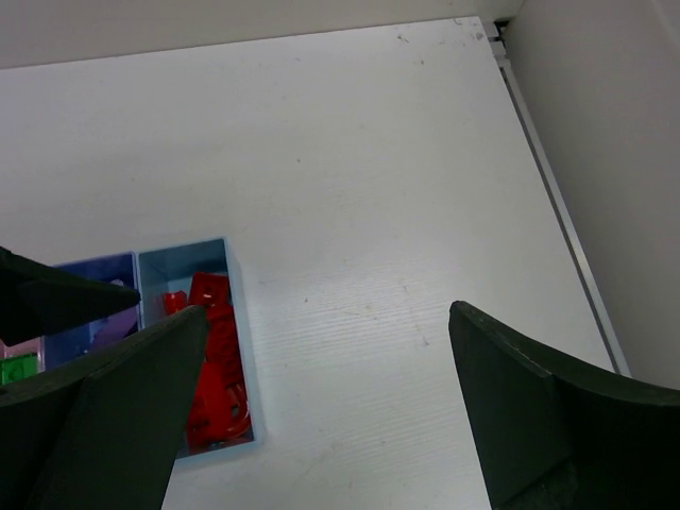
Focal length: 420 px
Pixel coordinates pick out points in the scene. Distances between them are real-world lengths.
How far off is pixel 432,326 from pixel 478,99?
approximately 28 centimeters
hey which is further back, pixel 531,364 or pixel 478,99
pixel 478,99
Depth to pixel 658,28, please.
approximately 37 centimeters
